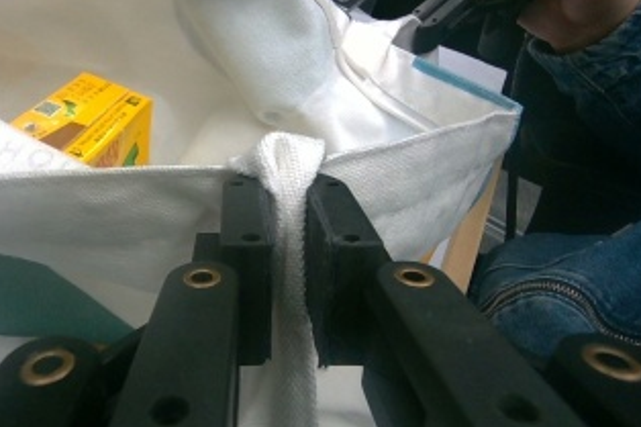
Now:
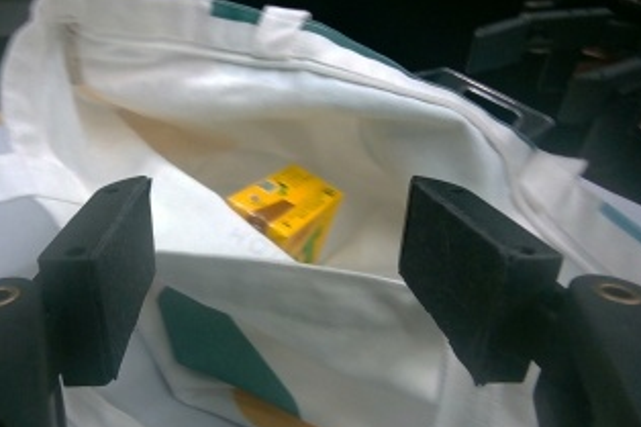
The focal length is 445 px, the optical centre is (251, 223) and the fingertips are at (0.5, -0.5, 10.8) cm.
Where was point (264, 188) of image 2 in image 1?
[44, 112]
